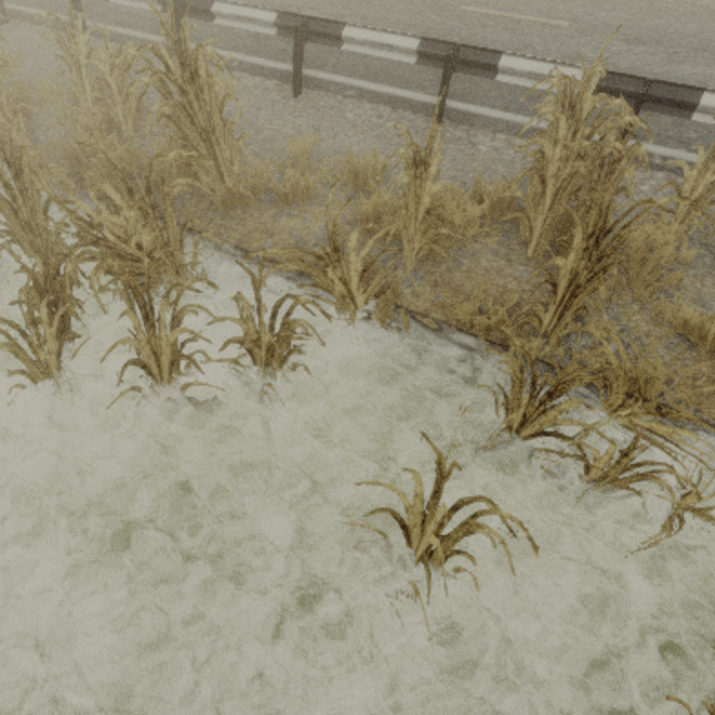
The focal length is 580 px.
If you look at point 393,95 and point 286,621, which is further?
point 393,95

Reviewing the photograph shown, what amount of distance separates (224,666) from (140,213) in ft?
11.3

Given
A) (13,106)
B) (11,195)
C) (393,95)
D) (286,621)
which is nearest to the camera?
(286,621)

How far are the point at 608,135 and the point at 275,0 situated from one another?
776cm

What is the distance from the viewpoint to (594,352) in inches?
194

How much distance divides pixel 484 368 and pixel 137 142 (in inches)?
191

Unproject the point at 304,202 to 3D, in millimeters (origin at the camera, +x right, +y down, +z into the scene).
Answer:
(-570, -1588, 5924)

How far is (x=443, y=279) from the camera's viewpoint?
5350 millimetres

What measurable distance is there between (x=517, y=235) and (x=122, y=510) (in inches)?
171

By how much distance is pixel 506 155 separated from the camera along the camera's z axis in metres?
7.03

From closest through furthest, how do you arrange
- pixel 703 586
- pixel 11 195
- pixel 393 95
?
pixel 703 586 → pixel 11 195 → pixel 393 95

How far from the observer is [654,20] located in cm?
1015

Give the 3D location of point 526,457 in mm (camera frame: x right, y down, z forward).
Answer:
(1221, 742, 4579)

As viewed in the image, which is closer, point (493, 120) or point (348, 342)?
point (348, 342)

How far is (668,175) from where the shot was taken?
6.86 meters

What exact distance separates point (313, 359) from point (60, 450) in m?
2.32

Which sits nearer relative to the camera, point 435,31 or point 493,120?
point 493,120

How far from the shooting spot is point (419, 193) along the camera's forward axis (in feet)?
15.5

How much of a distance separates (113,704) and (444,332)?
3.67 metres

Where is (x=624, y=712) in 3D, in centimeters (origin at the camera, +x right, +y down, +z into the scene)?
(155, 210, 374)

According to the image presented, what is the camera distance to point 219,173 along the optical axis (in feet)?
18.5

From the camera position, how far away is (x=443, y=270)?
542 cm

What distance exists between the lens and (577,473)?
15.7 ft
